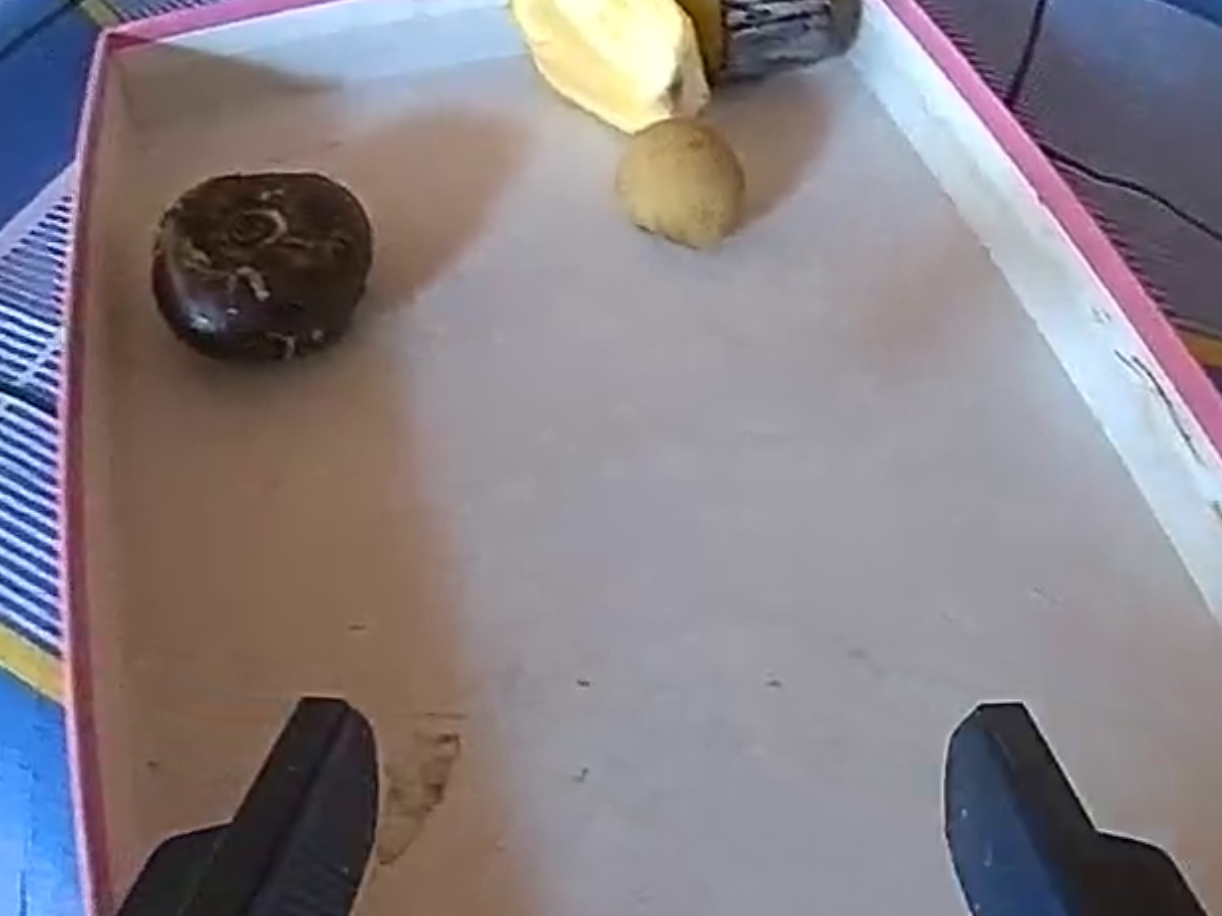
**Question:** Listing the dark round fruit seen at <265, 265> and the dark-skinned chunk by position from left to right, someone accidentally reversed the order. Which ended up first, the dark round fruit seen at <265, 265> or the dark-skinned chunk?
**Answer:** the dark-skinned chunk

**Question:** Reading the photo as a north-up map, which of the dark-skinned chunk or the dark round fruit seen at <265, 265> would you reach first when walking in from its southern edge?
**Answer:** the dark round fruit

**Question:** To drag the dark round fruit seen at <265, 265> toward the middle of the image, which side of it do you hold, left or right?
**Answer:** right

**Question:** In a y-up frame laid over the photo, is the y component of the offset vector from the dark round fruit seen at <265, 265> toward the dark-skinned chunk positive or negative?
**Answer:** positive

